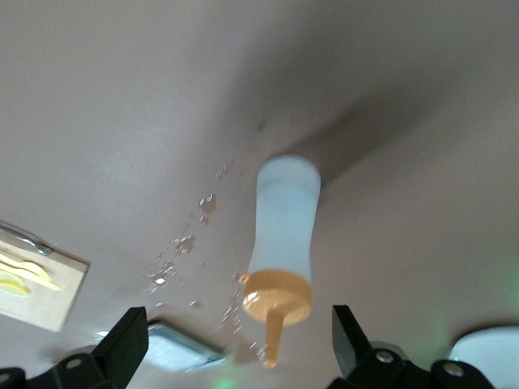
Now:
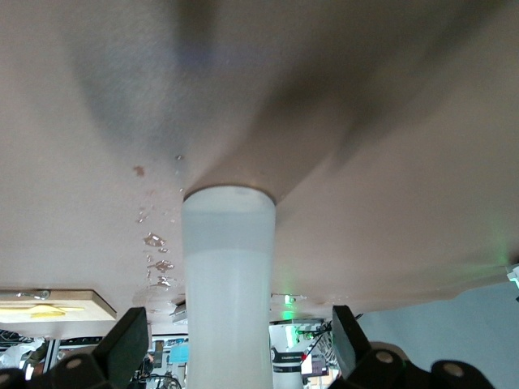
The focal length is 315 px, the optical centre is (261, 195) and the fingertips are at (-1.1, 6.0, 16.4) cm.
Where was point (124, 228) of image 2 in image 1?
[200, 178]
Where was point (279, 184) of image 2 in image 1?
[330, 168]
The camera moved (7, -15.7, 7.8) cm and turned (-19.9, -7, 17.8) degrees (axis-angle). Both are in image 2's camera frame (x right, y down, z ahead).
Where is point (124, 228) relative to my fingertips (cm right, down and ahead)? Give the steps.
Match in image 1: (200, 178)
Lens distortion: small
Without the rotation = (200, 178) rotated by (19.9, 7, -17.8) degrees = (216, 80)
Parallax in y = 80 − 228 = -148 px
Pixels from centre = 80 − 195 = -115 px
Depth = (focal length × move down − pixels from centre × move ahead) / parallax = (315 × (-15.7) − (-115) × 7.8) / (-148) = (-4945.5 − (-897)) / (-148) = -4048.5 / (-148) = 27.4 cm
Right of the camera = (x − centre x) × depth / focal length = (124 − 261) × 27.4 / 315 = -11.9 cm
Down from the camera = (y − centre y) × depth / focal length = (228 − 195) × 27.4 / 315 = 2.9 cm
Offset = (right, down, depth) − fingertips = (-11.9, 2.9, 27.4) − (-1.1, 6.0, 16.4) = (-10.8, -3.1, 11.0) cm
If I closed now, would that point be between the fingertips? no
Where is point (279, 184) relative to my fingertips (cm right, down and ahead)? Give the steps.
Match in image 1: (330, 168)
Lens distortion: small
Without the rotation = (330, 168) rotated by (19.9, 7, -17.8) degrees = (350, 17)
Parallax in y = 17 − 184 = -167 px
Pixels from centre = 17 − 195 = -178 px
Depth = (focal length × move down − pixels from centre × move ahead) / parallax = (315 × (-15.7) − (-178) × 7.8) / (-167) = (-4945.5 − (-1388.4)) / (-167) = -3557.1 / (-167) = 21.3 cm
Right of the camera = (x − centre x) × depth / focal length = (279 − 261) × 21.3 / 315 = 1.2 cm
Down from the camera = (y − centre y) × depth / focal length = (184 − 195) × 21.3 / 315 = -0.7 cm
Offset = (right, down, depth) − fingertips = (1.2, -0.7, 21.3) − (-1.1, 6.0, 16.4) = (2.3, -6.7, 4.9) cm
If I closed now, would that point be between the fingertips? no
